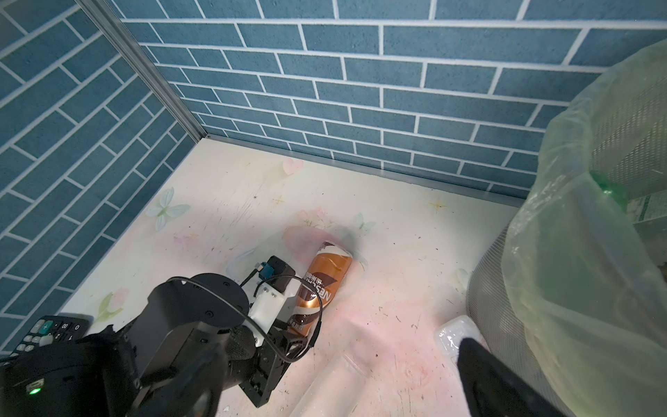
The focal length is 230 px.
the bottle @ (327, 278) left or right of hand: left
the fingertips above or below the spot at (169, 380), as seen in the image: above
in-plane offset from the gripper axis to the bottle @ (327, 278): 15 mm to the left, 154 mm down
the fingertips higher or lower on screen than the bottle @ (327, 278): lower
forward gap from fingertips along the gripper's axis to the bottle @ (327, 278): 224 mm
